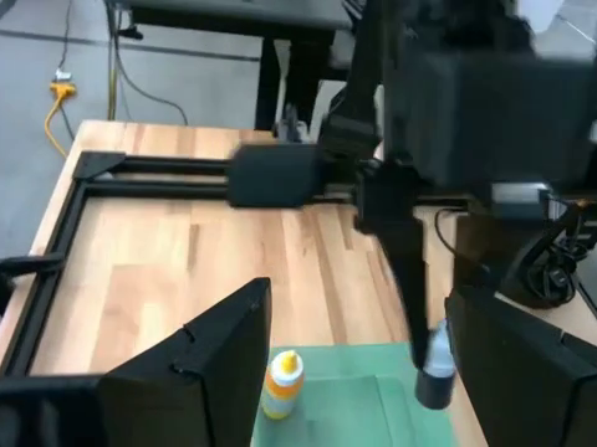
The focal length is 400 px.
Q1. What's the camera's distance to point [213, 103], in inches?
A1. 88.8 in

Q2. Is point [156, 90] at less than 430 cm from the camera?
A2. yes

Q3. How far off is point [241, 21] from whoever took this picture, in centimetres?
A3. 78.0 cm

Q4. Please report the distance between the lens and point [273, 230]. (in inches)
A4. 23.3 in

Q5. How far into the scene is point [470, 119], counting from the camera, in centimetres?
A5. 10.4 cm

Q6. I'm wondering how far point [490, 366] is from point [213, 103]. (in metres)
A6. 2.337 m

